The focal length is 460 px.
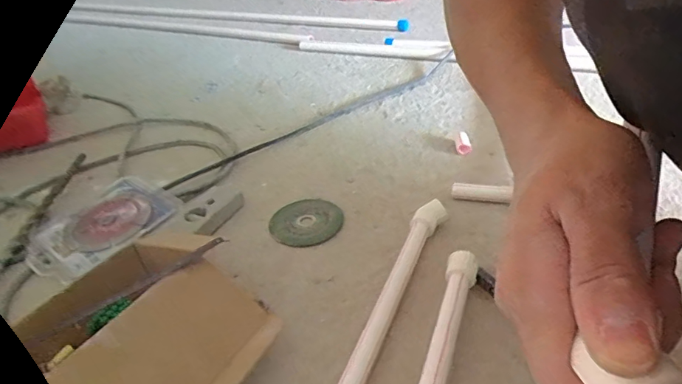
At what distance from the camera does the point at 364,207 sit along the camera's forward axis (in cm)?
61.5

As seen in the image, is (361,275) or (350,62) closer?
(361,275)

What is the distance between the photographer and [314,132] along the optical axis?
0.790 m

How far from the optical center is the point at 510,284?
19.4 centimetres

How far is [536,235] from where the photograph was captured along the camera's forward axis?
7.26 inches

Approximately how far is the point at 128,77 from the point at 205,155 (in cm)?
43.5

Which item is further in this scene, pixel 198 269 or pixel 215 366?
pixel 198 269

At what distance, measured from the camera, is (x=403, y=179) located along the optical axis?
2.168 ft

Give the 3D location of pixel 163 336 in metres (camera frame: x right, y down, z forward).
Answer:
(-0.142, 0.116, 0.371)

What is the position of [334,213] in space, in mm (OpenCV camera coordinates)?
(-8, 28, 595)

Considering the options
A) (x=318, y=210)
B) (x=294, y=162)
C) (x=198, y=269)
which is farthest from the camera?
(x=294, y=162)

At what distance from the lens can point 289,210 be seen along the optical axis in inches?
24.17

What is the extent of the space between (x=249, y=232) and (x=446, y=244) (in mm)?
244

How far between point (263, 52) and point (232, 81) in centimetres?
17.7

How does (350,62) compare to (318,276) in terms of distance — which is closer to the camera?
(318,276)

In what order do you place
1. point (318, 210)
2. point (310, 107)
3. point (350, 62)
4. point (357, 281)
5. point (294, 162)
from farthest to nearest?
point (350, 62) > point (310, 107) > point (294, 162) > point (318, 210) > point (357, 281)

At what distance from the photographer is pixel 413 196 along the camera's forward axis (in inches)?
24.41

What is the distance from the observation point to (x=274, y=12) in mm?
1348

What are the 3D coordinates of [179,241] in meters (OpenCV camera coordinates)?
(-0.167, 0.052, 0.480)

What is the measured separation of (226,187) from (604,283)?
0.540 meters

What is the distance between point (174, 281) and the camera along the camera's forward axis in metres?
0.401

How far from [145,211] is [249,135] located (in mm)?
247

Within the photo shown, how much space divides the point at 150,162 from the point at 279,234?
29.7 cm
